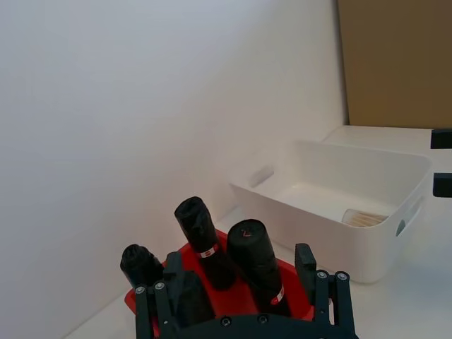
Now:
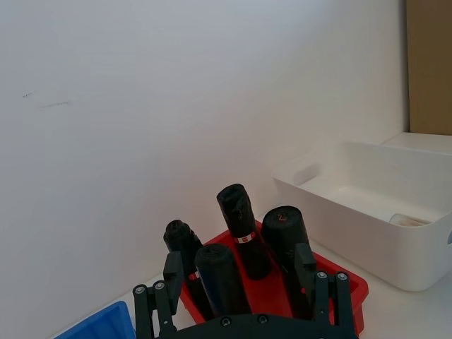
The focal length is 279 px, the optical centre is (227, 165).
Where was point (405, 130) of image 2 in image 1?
[344, 123]
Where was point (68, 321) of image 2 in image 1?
out of view
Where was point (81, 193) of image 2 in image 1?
[14, 225]
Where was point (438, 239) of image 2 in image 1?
[388, 234]
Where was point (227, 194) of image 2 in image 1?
[185, 209]
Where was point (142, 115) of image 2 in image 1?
[81, 129]
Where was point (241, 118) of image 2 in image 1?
[192, 123]
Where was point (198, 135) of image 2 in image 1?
[147, 145]
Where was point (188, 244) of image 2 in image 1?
[149, 271]
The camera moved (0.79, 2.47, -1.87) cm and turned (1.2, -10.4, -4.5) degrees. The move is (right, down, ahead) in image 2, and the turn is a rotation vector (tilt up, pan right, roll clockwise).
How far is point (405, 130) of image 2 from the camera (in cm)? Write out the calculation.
Match in image 1: (344, 123)
Lens distortion: small
Without the rotation = (344, 123) rotated by (-1.2, 10.4, 4.5) degrees = (412, 137)
Disparity in x = 412 − 405 = 7 px, too small to triangulate
Depth by eye ≈ 85.7 cm
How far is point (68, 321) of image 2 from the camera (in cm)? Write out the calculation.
Match in image 1: out of view, so can't triangulate
Depth by eye ≈ 46.9 cm
